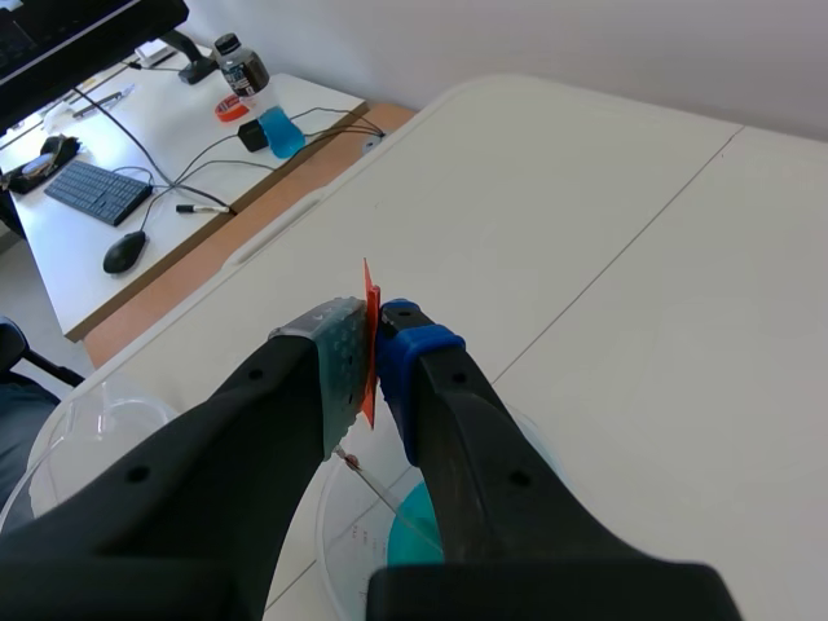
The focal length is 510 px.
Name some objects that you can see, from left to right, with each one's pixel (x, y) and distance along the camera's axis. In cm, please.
1. clear plastic bowl: [100, 426]; 37.8 cm
2. black keyboard: [108, 197]; 107.9 cm
3. black computer mouse: [126, 252]; 90.5 cm
4. plastic bottle: [243, 70]; 83.6 cm
5. black power adapter: [251, 133]; 98.5 cm
6. clear plastic bowl: [353, 525]; 27.5 cm
7. teal round object: [406, 545]; 21.8 cm

